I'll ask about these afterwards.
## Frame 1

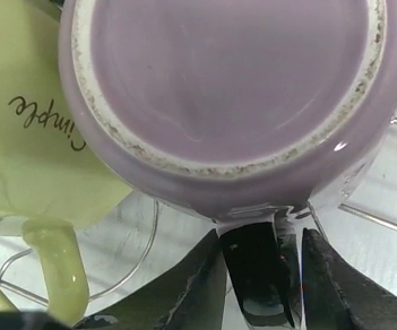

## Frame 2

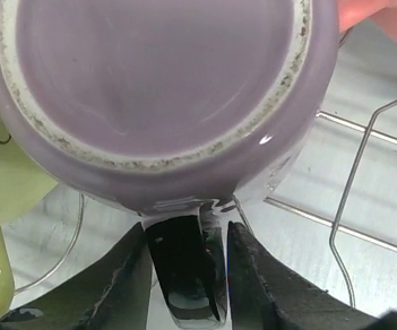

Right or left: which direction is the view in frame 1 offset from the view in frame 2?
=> left
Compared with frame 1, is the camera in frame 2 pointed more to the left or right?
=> right
